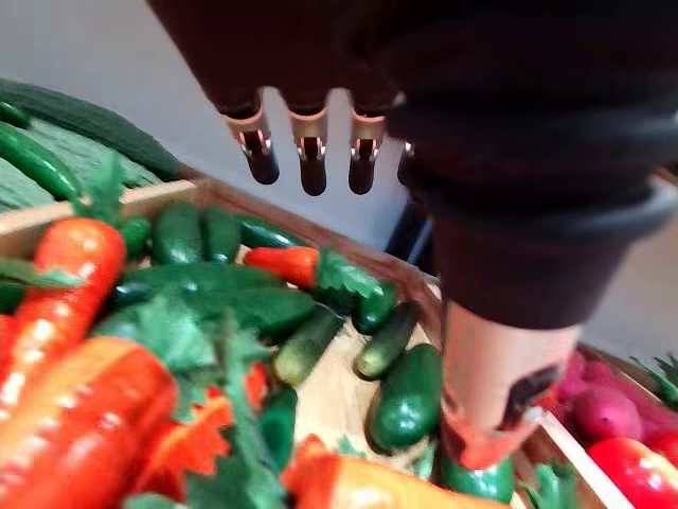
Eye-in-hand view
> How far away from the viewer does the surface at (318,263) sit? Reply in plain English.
The estimated depth of the surface at (318,263) from the camera is 10.5 inches.
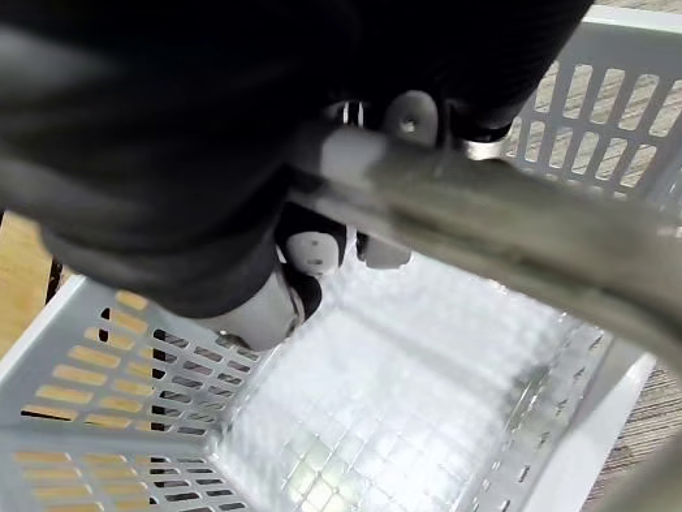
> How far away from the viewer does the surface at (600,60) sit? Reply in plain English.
The estimated depth of the surface at (600,60) from the camera is 8.0 inches.
